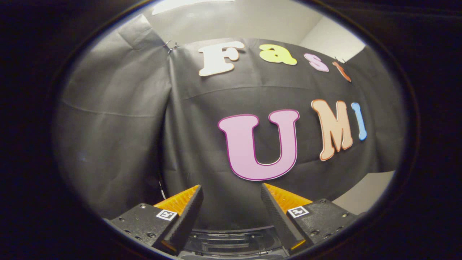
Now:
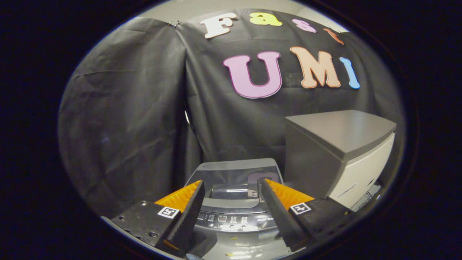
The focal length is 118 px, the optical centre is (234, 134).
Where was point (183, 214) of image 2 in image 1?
on the gripper
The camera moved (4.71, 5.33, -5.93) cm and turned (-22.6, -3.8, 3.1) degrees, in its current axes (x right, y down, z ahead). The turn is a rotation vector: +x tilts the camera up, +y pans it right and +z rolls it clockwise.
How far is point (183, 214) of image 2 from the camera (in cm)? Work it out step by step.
Same point in image 1: it moves with the camera, so can't triangulate
Estimated depth ≈ 6.9 cm
